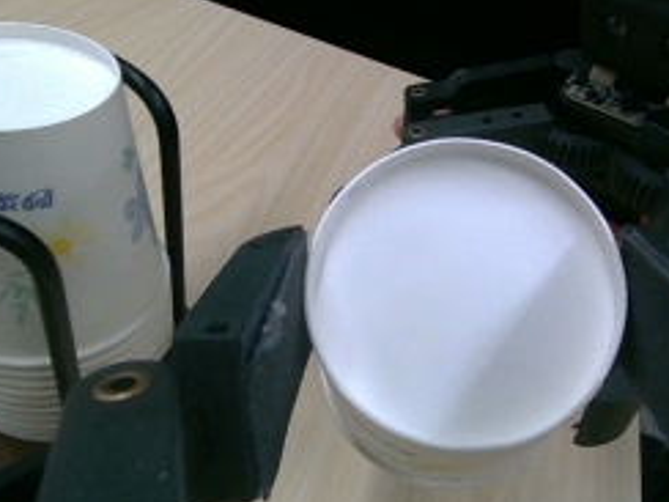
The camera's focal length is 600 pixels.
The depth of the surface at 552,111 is 18.8 centimeters.
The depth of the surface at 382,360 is 9.0 centimeters.
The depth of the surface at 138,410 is 6.7 centimeters.
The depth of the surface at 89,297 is 18.7 centimeters.
